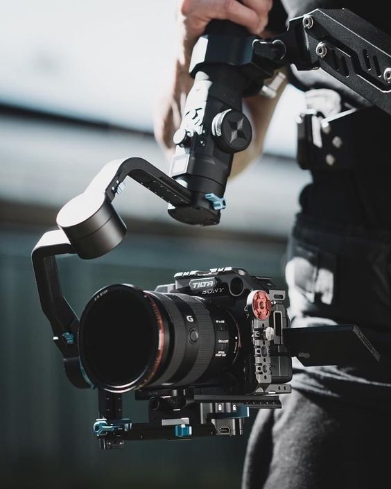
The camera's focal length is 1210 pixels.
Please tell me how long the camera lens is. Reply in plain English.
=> close to 13.9cm
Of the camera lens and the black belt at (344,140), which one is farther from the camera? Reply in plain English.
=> The black belt is further.
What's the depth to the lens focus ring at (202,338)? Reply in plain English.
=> About 106.9cm from the camera.
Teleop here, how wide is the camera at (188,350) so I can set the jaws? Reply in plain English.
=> Maybe 14.3cm.
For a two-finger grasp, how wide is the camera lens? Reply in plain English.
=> It measures about 8.2cm.
